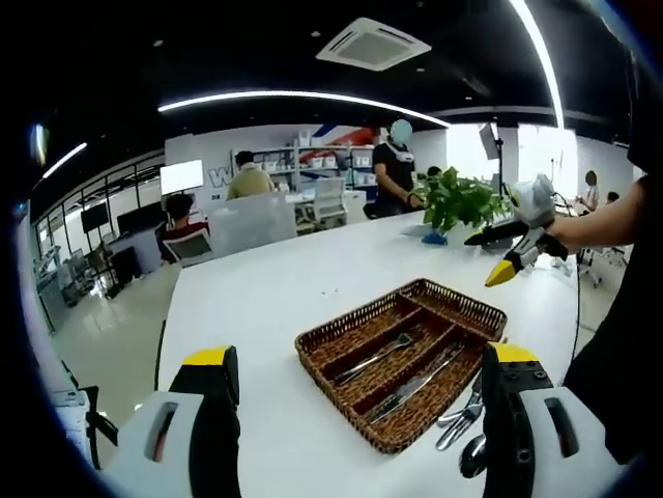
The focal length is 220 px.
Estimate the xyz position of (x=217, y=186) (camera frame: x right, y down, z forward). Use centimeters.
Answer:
(-300.8, -152.6, 402.5)

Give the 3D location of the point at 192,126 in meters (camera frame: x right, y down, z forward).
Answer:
(-3.397, -2.730, 3.093)

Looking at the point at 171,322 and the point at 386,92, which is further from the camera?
the point at 386,92

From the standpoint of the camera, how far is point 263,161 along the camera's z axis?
168.85 inches

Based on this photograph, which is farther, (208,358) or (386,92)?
(386,92)

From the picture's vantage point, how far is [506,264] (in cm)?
24.0

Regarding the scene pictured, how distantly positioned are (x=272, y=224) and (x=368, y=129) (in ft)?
17.012

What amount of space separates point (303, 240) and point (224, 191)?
4.269 metres

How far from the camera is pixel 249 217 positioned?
104.4 cm

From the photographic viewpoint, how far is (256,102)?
335.8 centimetres

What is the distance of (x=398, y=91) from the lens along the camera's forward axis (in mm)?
3513

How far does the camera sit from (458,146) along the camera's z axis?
4.601 m

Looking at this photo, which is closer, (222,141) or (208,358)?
(208,358)

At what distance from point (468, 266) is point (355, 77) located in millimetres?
3874

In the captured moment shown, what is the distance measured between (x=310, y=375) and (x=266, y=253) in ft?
2.275

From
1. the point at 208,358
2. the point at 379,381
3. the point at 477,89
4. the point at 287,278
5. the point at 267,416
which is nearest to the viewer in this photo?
the point at 208,358

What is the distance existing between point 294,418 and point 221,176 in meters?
5.087

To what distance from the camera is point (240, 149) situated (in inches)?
157.80

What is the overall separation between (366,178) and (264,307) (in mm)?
4647

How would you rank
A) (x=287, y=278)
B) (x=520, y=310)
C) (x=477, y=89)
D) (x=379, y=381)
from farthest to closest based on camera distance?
1. (x=477, y=89)
2. (x=287, y=278)
3. (x=520, y=310)
4. (x=379, y=381)

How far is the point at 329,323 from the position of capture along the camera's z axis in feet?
1.330

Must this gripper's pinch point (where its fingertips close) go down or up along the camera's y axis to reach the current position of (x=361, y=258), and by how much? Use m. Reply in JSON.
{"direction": "up", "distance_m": 0.036}

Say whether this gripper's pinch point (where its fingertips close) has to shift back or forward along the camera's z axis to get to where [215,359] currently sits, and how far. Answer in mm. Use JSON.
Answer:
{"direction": "back", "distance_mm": 40}

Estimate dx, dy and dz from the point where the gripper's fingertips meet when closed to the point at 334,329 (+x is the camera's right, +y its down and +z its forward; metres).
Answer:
(-0.033, 0.095, 0.288)

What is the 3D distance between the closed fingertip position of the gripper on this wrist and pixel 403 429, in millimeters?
227

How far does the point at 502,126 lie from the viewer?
12.139ft

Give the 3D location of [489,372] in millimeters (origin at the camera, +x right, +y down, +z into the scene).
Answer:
(66, 56, 78)
